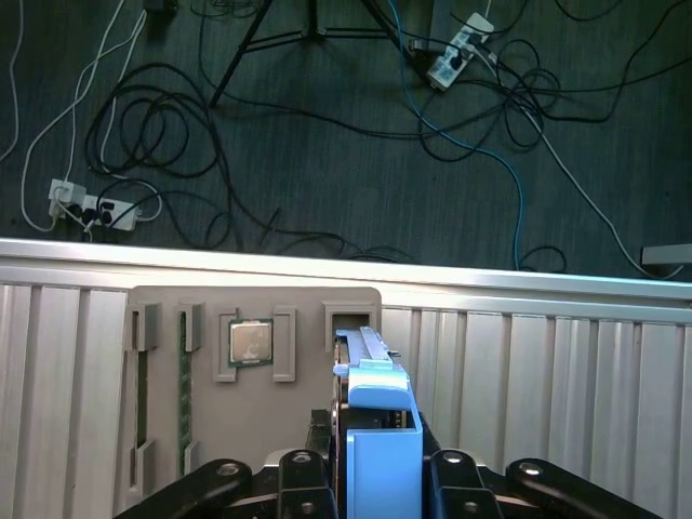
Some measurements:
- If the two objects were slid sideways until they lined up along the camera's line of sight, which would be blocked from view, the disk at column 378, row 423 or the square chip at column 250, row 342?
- The square chip.
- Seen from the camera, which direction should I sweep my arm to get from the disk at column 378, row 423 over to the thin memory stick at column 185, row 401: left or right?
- Left.
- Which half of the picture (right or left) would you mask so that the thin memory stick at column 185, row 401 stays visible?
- Right.
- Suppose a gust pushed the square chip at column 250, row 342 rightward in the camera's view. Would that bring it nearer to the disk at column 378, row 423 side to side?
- Yes.
